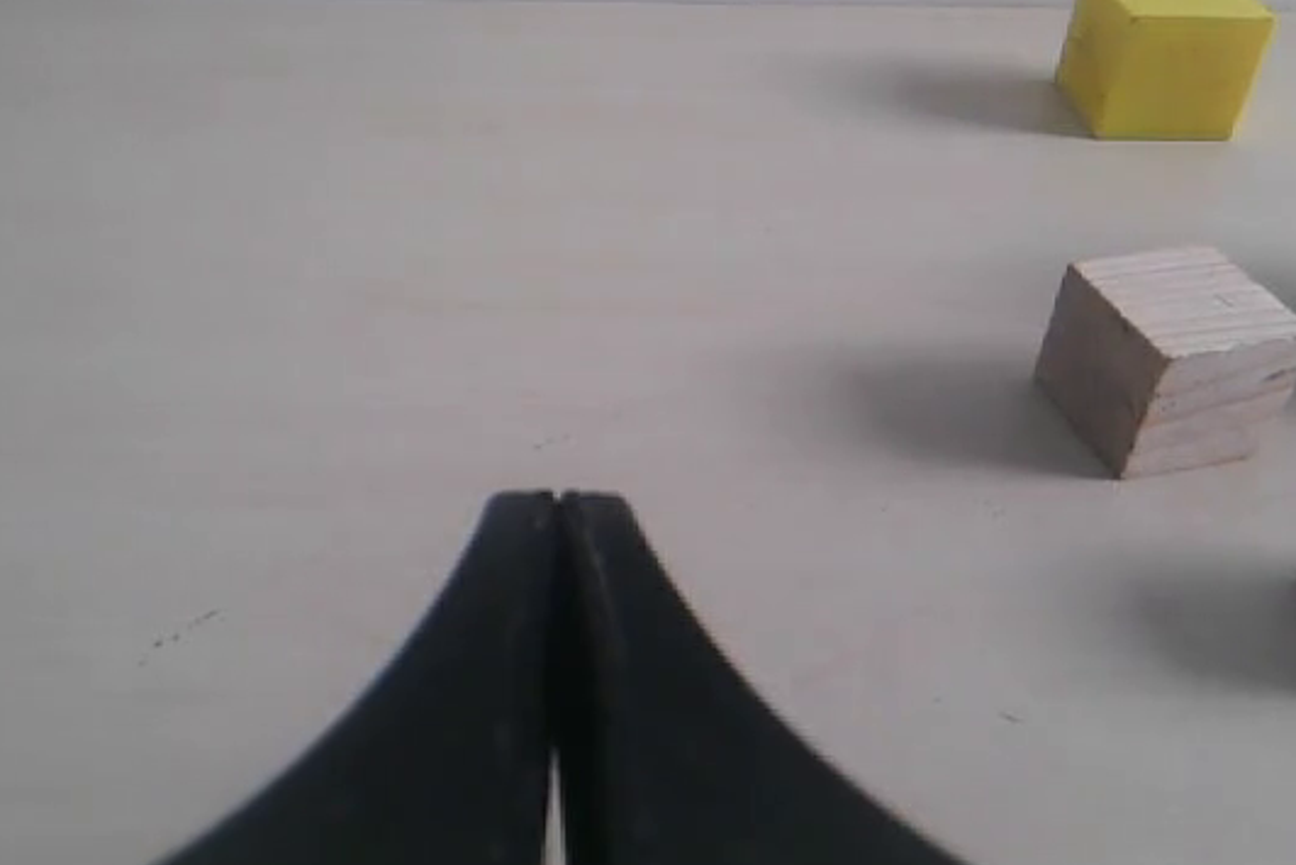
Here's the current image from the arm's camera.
1. Distance of the layered plywood cube from the lens? Give it in centimeters.
34.0 cm
2. How wide must the gripper open to fit around the layered plywood cube? Give it in centimeters.
7.5 cm
